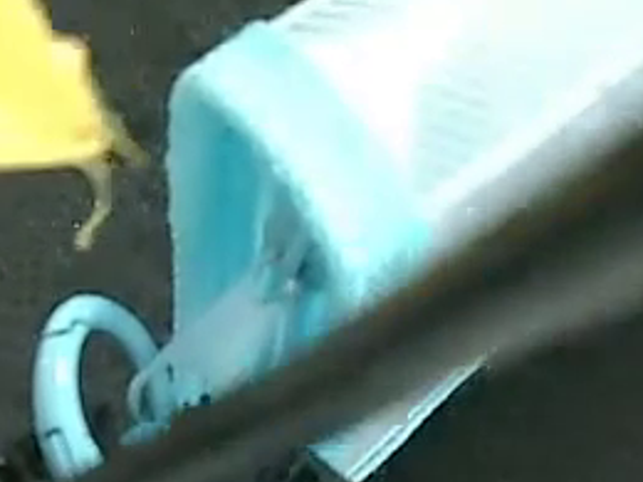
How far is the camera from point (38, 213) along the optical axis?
216 mm

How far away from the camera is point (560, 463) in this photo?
0.735 feet

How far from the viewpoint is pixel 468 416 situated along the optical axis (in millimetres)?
223

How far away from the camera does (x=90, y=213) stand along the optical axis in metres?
0.219

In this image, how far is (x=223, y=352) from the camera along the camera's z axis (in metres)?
0.125

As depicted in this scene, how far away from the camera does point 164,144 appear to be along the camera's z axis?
0.229 metres

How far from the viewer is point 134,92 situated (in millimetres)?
232

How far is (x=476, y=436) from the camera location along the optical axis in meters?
0.222
